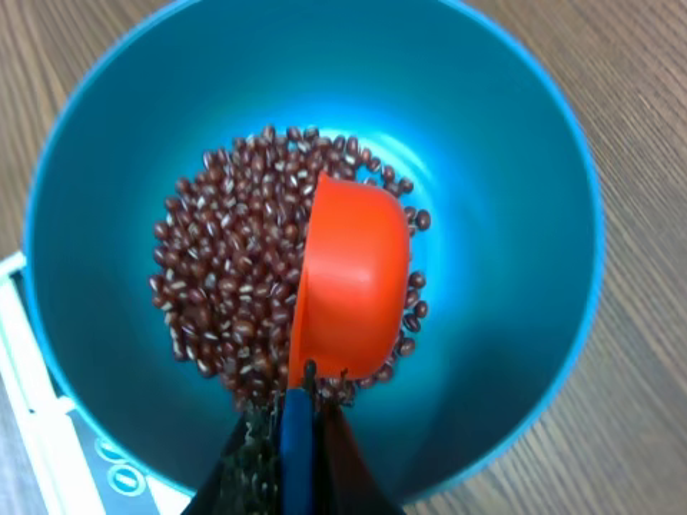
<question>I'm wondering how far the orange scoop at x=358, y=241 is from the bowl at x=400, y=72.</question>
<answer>roughly 8.9 centimeters</answer>
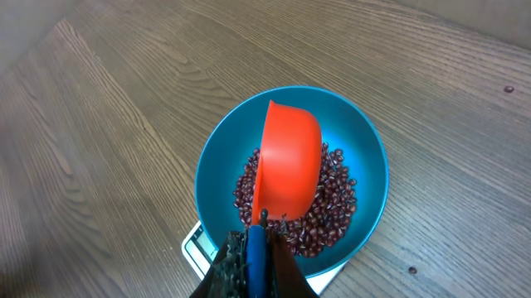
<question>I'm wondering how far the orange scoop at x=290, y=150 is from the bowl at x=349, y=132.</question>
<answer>roughly 15.3 centimeters</answer>
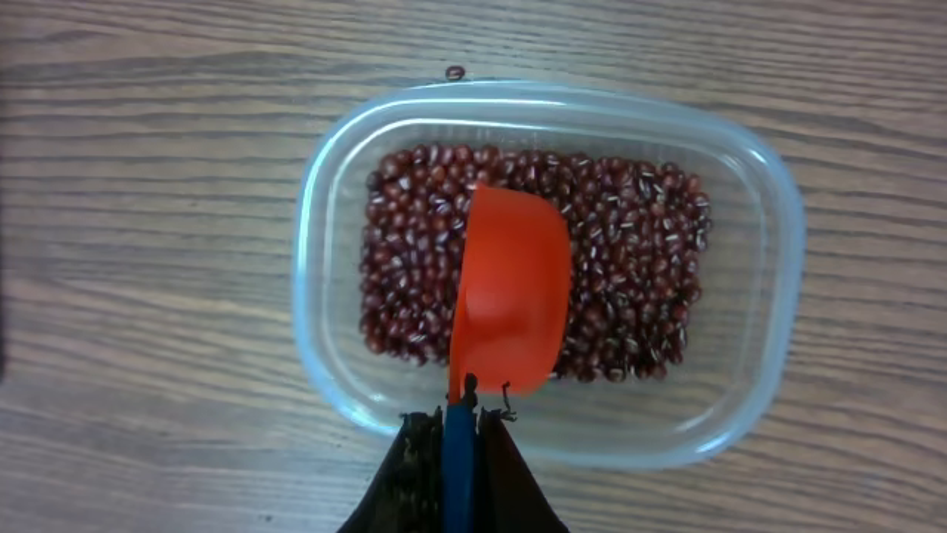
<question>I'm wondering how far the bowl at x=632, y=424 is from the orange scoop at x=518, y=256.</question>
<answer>roughly 15.1 centimeters</answer>
